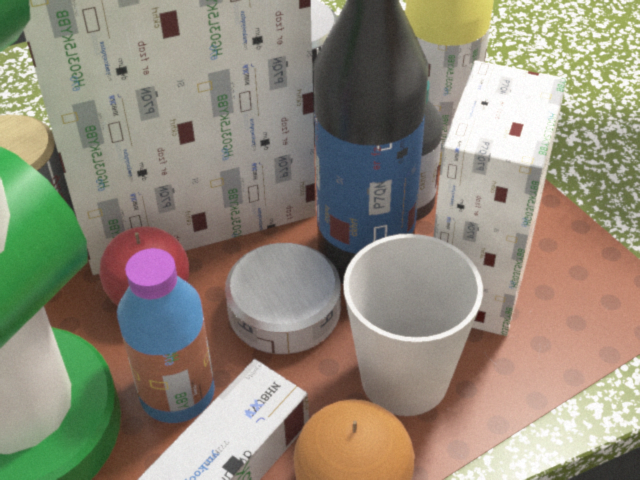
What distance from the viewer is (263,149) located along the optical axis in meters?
0.75

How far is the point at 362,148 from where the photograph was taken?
66.7 cm

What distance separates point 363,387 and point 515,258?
0.14 meters

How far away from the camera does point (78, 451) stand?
645 millimetres

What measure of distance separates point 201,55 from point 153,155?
0.09 metres

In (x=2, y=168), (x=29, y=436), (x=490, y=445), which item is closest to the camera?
(x=2, y=168)

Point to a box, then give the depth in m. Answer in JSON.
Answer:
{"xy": [497, 179], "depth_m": 0.633}

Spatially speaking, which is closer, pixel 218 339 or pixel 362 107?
pixel 362 107

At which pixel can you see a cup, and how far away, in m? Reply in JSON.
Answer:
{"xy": [410, 305], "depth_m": 0.710}

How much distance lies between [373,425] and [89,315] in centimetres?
26.1

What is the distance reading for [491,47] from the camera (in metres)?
0.98

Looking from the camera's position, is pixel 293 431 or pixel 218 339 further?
pixel 218 339

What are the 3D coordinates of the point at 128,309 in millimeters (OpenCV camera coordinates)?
(-120, 44, 628)

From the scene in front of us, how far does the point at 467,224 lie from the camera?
671 millimetres

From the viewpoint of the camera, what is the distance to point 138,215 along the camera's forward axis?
75.9 cm

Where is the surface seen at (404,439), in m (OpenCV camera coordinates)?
(0.052, 0.124, 0.622)

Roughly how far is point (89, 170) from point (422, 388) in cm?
27.8

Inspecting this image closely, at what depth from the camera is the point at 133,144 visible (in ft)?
2.32

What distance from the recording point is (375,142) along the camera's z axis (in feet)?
2.17
